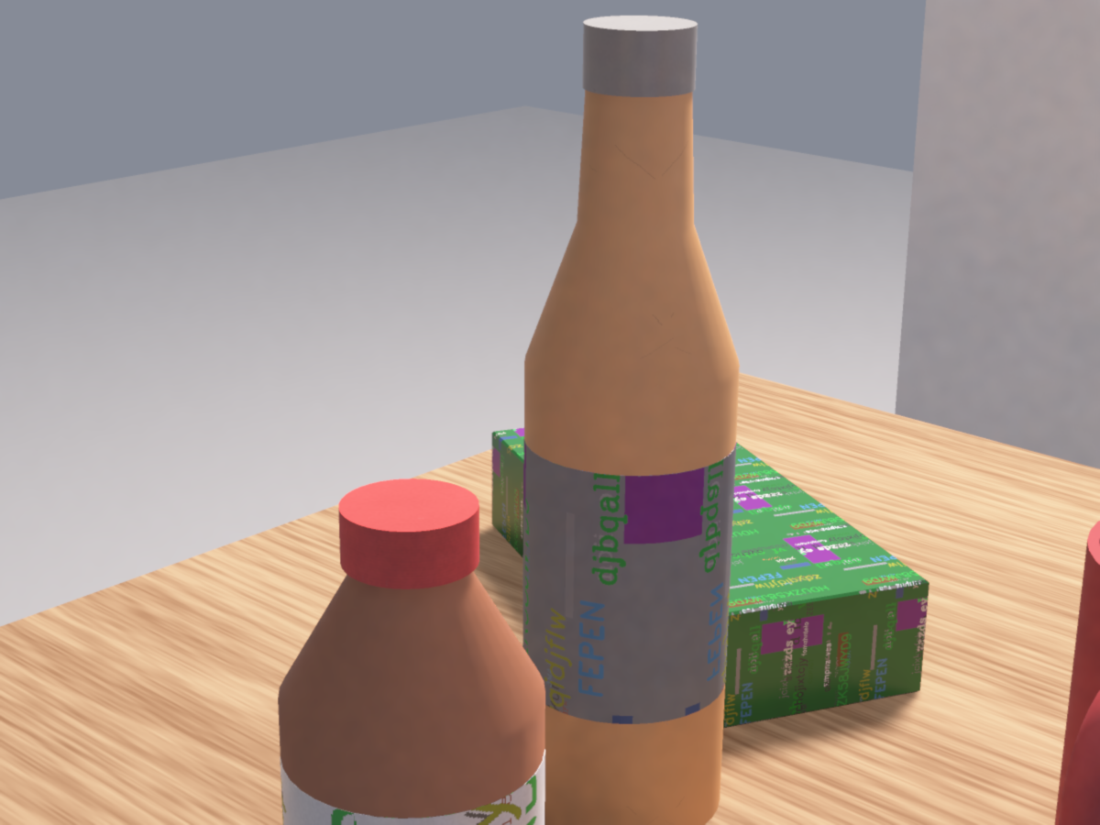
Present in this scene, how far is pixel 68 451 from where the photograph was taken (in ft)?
10.924

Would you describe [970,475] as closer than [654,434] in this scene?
No

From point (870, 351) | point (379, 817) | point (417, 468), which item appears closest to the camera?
point (379, 817)

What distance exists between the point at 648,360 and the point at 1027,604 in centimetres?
26.8

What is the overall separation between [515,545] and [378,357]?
124.76 inches

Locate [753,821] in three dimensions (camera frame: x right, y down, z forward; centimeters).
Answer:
(6.0, 12.1, 54.7)

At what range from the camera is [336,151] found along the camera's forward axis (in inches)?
233.18

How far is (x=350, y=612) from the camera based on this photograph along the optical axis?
1.284 feet

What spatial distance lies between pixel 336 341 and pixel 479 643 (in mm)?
3620

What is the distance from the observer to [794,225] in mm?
5022

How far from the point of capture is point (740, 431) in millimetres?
869

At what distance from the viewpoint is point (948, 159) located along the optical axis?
1066 mm

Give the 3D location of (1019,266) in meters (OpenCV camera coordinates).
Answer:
(0.267, -0.083, 1.051)

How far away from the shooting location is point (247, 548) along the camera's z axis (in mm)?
734

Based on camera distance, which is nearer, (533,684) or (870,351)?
(533,684)

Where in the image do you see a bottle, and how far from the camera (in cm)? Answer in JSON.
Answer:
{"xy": [632, 457], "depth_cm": 49.4}

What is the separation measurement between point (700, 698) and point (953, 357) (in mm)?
612

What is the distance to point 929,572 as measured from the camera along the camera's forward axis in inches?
28.27
